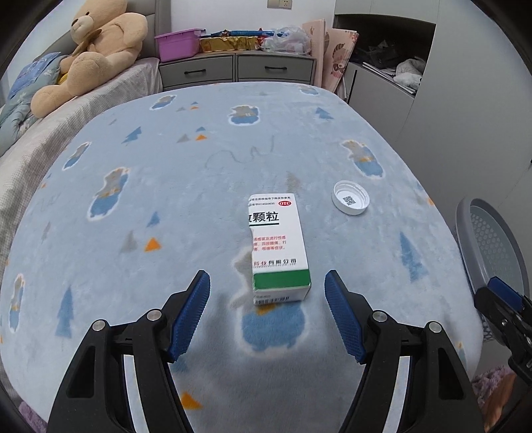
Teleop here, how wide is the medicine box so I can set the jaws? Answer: 3.5 cm
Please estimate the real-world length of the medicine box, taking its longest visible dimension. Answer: 8.2 cm
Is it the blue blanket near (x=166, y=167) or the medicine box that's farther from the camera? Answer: the blue blanket
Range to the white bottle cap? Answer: 20.1 cm
